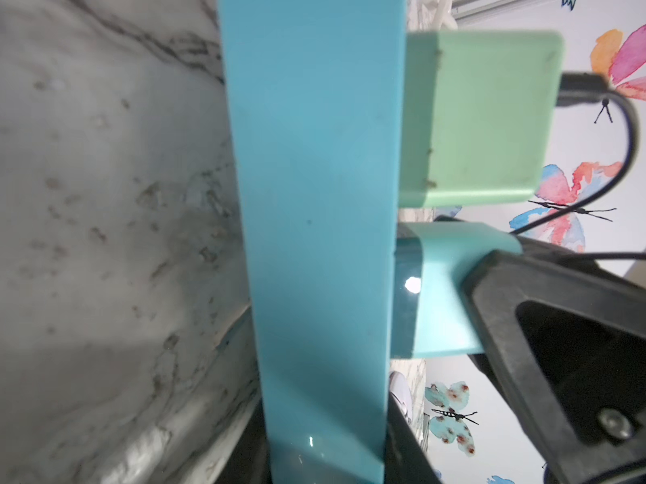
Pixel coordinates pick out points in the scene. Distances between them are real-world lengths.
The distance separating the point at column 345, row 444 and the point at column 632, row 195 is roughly 0.566 meters.
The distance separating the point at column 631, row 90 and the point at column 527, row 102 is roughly 0.532 meters.
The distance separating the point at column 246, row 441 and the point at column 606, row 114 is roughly 0.588 meters.
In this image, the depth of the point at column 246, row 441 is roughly 0.068 meters.
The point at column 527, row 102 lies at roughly 0.061 meters from the camera.
